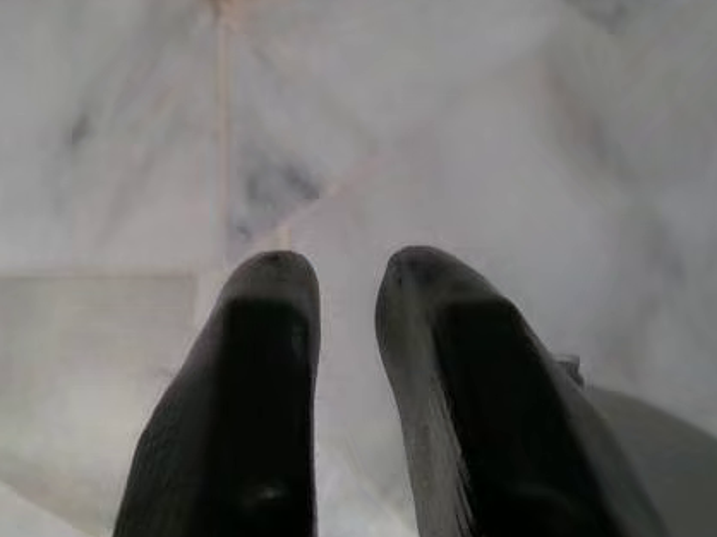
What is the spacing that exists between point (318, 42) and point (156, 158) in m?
0.21

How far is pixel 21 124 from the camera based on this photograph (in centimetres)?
75.7

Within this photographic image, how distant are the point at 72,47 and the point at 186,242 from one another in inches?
10.68

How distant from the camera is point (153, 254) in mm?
721

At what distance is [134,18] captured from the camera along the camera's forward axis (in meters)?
0.75

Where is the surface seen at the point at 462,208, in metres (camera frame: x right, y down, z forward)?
(0.100, -0.060, 0.698)

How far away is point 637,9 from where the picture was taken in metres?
0.76

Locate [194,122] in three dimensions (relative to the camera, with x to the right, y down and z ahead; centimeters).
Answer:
(-17.7, -15.7, 73.2)

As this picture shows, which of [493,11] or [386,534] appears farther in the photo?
[493,11]

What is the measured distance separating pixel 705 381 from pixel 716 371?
13 millimetres

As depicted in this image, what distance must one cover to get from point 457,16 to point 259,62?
21.8cm

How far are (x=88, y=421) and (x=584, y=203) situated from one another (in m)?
0.54

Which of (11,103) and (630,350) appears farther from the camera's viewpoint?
(11,103)

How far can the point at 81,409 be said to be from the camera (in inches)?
28.07

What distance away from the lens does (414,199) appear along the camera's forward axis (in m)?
0.70

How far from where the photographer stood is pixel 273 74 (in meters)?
0.73

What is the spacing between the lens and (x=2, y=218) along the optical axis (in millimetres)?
749

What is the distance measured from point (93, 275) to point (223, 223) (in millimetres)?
154

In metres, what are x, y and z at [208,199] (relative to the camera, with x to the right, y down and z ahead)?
(-0.158, -0.072, 0.719)

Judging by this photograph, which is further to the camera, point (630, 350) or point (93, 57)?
point (93, 57)

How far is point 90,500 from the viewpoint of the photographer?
2.302 feet
